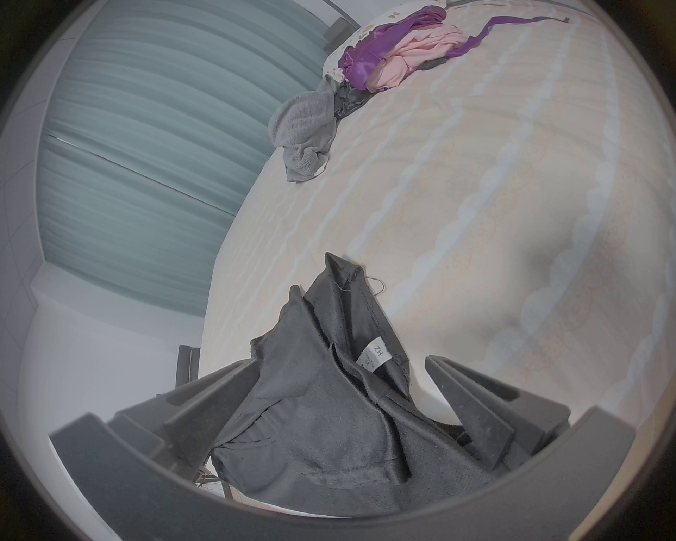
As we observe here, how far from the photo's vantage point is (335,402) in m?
0.13

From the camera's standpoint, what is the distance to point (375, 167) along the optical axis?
0.20 meters

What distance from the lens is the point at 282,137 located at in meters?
0.31

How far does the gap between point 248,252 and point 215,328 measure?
0.36 meters

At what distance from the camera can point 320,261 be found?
0.748 feet

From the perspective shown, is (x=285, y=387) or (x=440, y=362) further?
(x=285, y=387)

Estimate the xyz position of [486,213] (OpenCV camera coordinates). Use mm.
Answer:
(105, -40, 104)

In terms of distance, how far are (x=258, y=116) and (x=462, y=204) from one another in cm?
155.0

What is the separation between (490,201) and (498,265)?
0.05m

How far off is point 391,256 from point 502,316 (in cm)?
9.6

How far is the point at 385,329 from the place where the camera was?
13.4 centimetres

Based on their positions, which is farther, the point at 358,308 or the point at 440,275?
the point at 358,308

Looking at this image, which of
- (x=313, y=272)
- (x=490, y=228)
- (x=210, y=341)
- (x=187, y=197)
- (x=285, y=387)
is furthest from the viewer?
(x=187, y=197)

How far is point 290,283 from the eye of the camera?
0.27 m

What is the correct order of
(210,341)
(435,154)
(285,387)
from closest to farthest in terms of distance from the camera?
1. (435,154)
2. (285,387)
3. (210,341)

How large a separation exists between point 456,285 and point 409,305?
3.8 cm

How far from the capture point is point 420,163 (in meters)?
0.16

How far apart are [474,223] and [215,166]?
1.67m

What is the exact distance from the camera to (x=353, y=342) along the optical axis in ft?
0.47

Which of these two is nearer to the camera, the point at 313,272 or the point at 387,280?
the point at 387,280

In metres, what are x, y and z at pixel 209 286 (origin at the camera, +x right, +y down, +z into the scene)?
(-1.499, 0.188, 1.869)

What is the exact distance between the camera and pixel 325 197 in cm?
26.8

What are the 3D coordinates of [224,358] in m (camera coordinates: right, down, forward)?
(-0.316, 0.243, 0.430)
